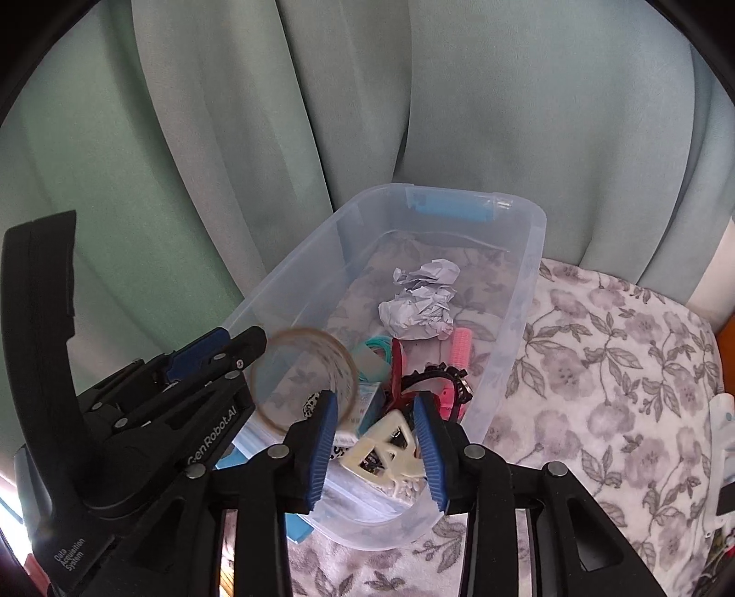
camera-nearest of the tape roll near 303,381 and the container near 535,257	the container
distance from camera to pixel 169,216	25cm
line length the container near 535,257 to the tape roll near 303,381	29cm
